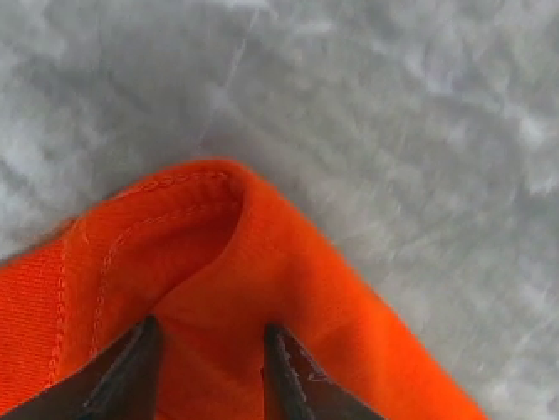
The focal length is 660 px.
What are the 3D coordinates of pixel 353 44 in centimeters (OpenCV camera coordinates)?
(1.6, -3.6, 14.7)

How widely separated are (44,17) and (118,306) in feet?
0.203

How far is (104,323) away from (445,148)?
0.291 ft

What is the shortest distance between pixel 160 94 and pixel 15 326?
59mm

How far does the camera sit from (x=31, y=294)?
0.454ft

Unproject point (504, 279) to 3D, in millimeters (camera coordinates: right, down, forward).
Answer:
(58, 18, 173)

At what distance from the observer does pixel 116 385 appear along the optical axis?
9.9cm

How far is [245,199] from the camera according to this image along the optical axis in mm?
139

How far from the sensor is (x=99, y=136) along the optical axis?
13.7 centimetres

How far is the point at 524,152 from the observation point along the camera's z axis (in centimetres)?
16.5

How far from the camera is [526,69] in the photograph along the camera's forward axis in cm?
15.9

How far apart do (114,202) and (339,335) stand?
60 mm

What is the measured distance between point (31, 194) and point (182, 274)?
3.7 centimetres

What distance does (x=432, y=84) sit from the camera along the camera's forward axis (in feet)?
0.505

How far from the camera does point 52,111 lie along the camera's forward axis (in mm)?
134

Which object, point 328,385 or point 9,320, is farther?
point 9,320

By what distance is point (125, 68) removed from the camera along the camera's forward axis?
0.135m

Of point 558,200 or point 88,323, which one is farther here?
point 558,200

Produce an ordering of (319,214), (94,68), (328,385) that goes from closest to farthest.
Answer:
(328,385) → (94,68) → (319,214)

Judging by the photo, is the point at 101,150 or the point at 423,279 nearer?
the point at 101,150

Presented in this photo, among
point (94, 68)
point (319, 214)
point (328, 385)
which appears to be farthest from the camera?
point (319, 214)

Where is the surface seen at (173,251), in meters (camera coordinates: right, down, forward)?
(-0.023, 0.009, 0.143)

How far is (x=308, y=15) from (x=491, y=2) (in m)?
0.042
